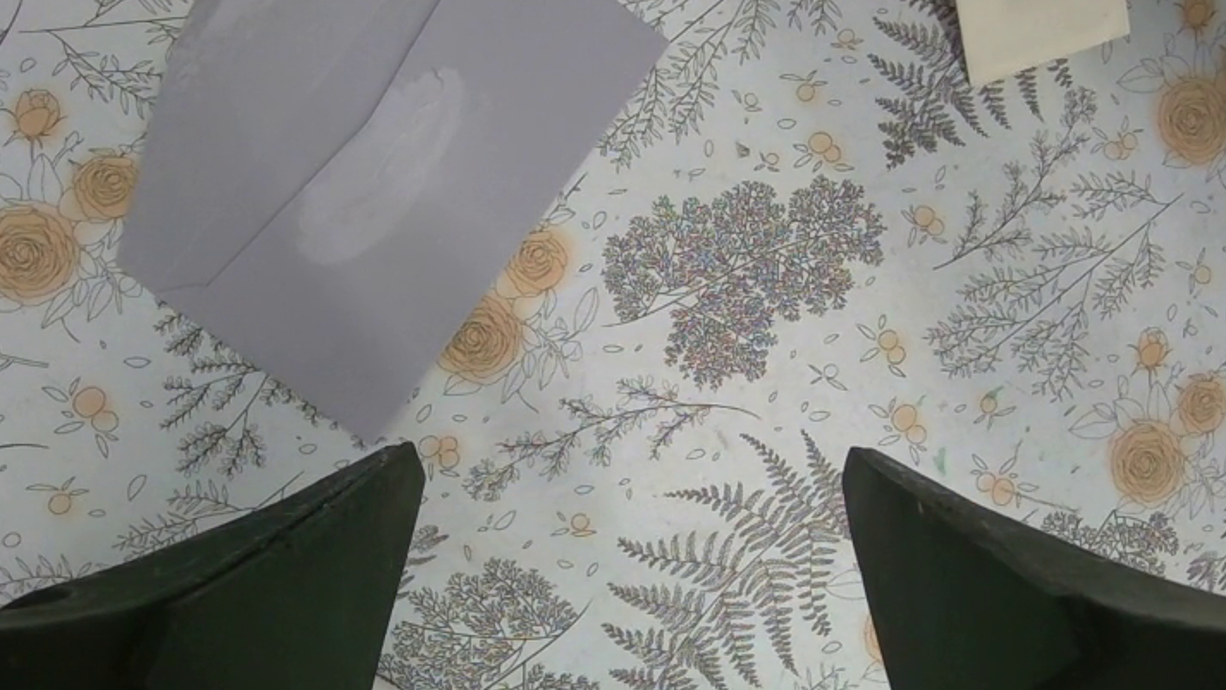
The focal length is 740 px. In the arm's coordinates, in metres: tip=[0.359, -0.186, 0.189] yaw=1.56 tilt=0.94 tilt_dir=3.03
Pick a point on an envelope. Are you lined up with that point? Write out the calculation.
Envelope: pixel (398, 88)
Spot straight below the gripper: (578, 438)
Offset right in the picture ≈ -0.079 m
Offset up in the picture ≈ 0.149 m
Picture right, in the arm's axes = (cos(yaw), sin(yaw)) = (cos(1.56), sin(1.56)) = (0.011, 1.000)
Picture up, in the arm's axes = (-sin(yaw), cos(yaw)) = (-1.000, 0.011)
Move = offset right × picture right + offset up × picture up = -0.079 × (0.011, 1.000) + 0.149 × (-1.000, 0.011) = (-0.150, -0.077) m
Goal = tip + move = (0.359, -0.186) + (-0.150, -0.077) = (0.209, -0.263) m
Distance to move = √((-0.150)² + (-0.077)²) = 0.169 m
Lined up (within 0.02 m)? 0.169 ≥ 0.02, so no
